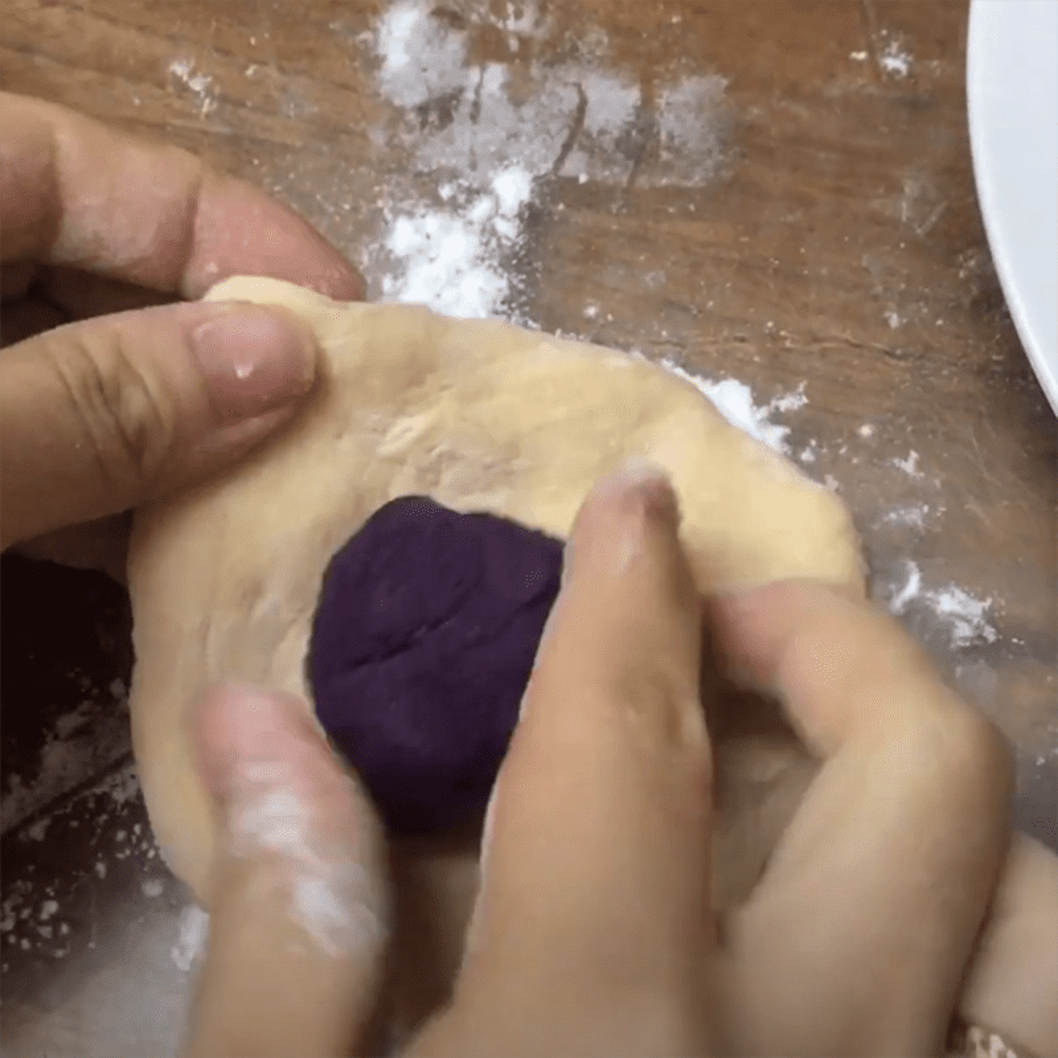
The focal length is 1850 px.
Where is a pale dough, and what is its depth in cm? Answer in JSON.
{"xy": [467, 463], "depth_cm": 24.1}
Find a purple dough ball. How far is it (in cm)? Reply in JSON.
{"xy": [430, 655], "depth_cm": 22.1}
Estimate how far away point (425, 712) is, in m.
0.220
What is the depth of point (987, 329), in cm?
27.8
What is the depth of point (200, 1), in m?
0.285
